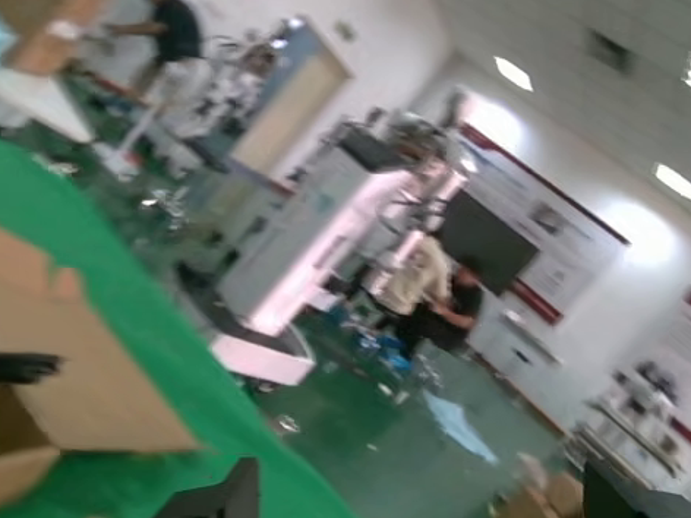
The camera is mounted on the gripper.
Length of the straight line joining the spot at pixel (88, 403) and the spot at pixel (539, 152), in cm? around 693 cm
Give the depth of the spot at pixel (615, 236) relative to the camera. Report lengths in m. around 6.33 m
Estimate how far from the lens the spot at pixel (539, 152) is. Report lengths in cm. around 683 cm
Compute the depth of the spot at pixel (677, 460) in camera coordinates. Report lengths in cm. around 555 cm
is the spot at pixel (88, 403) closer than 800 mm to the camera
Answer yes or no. yes
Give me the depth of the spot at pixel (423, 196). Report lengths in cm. around 251 cm
